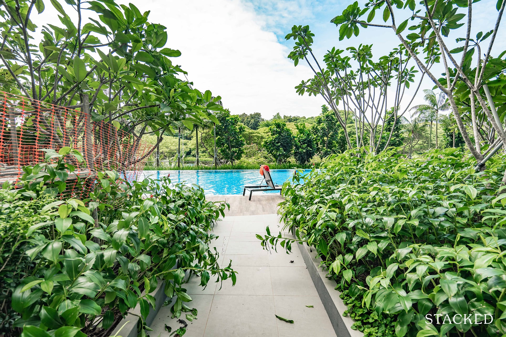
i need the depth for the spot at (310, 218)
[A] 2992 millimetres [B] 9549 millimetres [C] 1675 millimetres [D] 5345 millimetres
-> D
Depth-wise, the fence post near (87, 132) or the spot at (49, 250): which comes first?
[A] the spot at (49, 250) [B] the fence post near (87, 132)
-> A
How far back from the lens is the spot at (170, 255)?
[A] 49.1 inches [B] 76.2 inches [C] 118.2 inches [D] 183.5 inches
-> D
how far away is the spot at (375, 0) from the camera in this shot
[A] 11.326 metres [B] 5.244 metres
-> B
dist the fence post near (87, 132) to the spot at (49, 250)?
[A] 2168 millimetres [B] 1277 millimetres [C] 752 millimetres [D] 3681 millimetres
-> A
